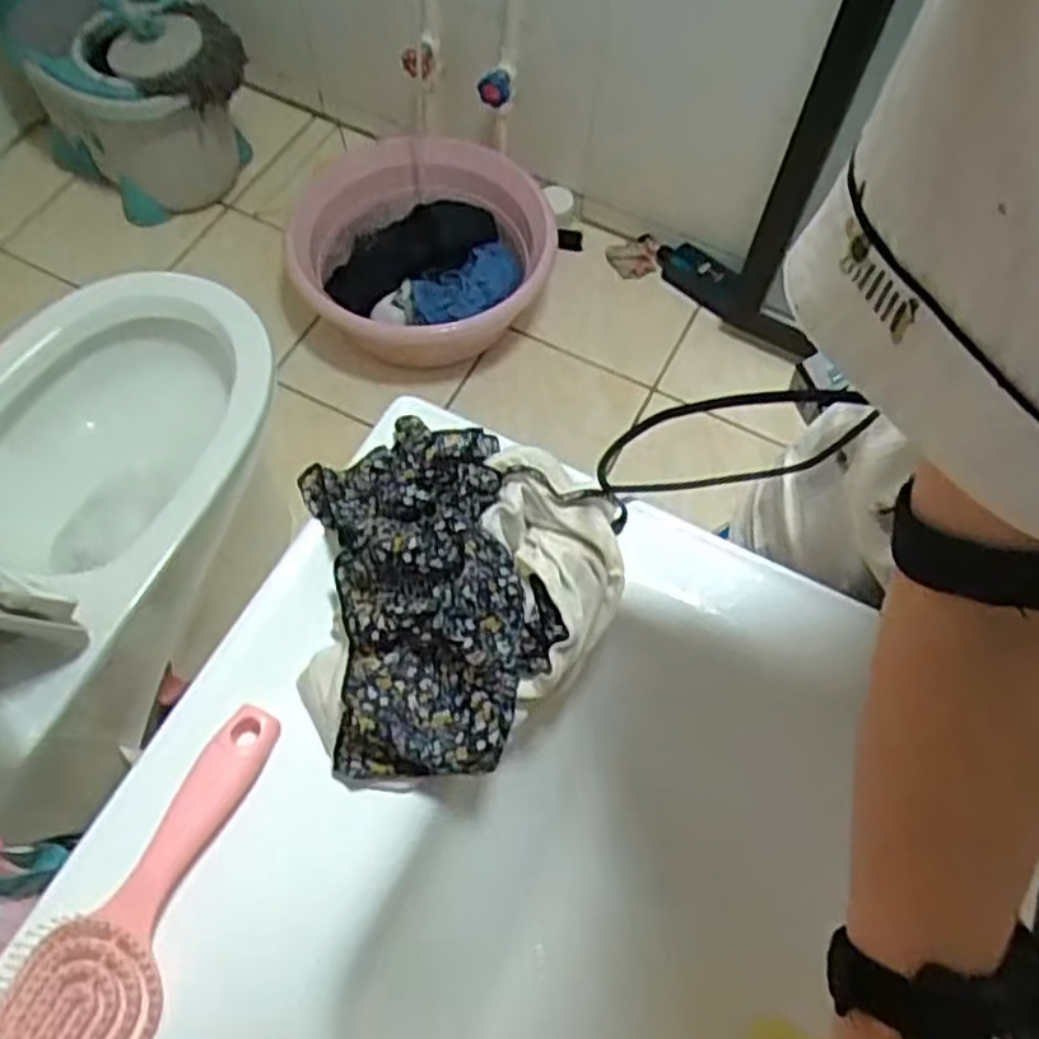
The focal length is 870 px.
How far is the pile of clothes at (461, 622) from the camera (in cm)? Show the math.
Endpoints: (414, 415), (414, 783)
Physical span: about 20.0 cm
Span in pixels = 783 - 415 = 368 px
Distance = focal length * physical span / span in pixels = 870 * 20.0 / 368 = 47.3 cm
